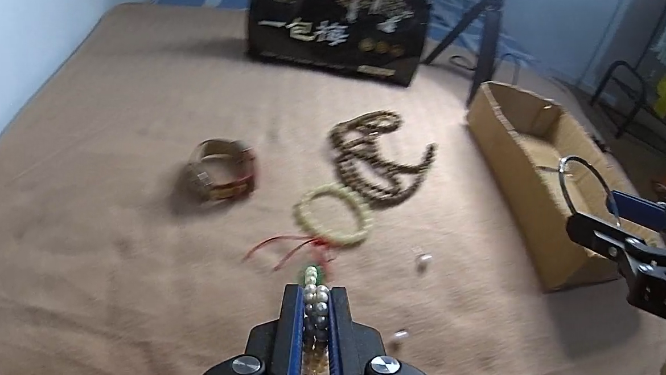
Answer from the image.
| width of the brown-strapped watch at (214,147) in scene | 5.7 centimeters. |
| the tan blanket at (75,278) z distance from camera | 21.2 centimeters. |
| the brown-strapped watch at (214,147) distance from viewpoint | 29.9 centimeters. |
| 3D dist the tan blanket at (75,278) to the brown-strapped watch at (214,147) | 16.2 centimeters. |
